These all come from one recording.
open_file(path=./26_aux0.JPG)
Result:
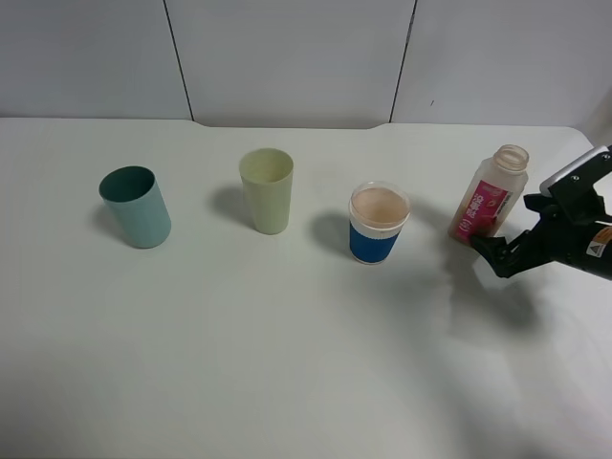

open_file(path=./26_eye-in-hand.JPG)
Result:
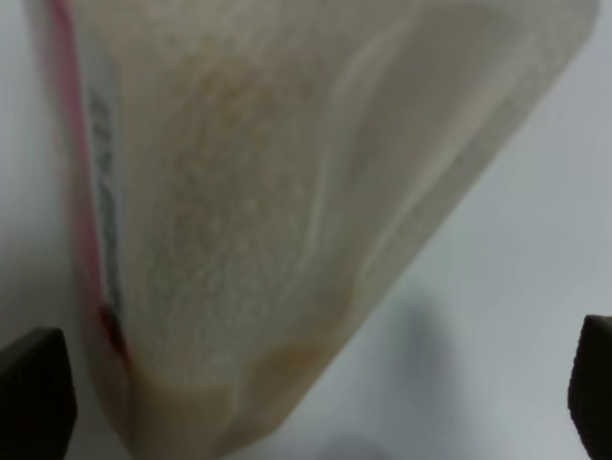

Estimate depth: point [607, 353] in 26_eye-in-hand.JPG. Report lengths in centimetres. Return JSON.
{"value_cm": 11.0}
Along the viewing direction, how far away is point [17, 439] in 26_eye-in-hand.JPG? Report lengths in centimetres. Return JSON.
{"value_cm": 9.8}
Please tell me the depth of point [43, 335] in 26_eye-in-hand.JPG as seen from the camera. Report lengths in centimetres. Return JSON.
{"value_cm": 11.1}
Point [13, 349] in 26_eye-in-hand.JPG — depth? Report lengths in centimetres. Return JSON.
{"value_cm": 10.2}
